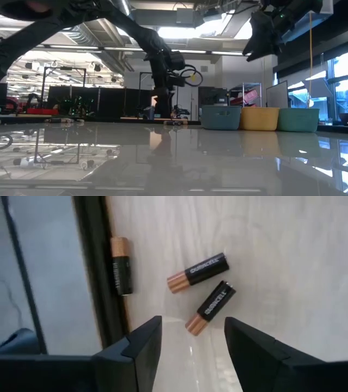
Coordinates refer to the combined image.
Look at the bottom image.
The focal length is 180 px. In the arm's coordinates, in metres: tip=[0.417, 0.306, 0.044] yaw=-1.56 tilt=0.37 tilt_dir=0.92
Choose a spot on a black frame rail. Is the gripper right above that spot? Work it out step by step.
Black frame rail: at (98, 278)
Going straight down, the gripper lands at: (200, 316)
Error right in the picture ≈ -0.085 m
Error up in the picture ≈ 0.029 m
Picture right, in the arm's axes = (cos(yaw), sin(yaw)) = (cos(-1.56), sin(-1.56)) = (0.011, -1.000)
Picture up, in the arm's axes = (-sin(yaw), cos(yaw)) = (1.000, 0.011)
Move = error right × picture right + error up × picture up = -0.085 × (0.011, -1.000) + 0.029 × (1.000, 0.011) = (0.028, 0.085) m
New position = tip + move = (0.417, 0.306) + (0.028, 0.085) = (0.445, 0.391) m
Length of the move = √(0.028² + 0.085²) = 0.089 m
Lined up (within 0.02 m)? 0.089 ≥ 0.02, so no
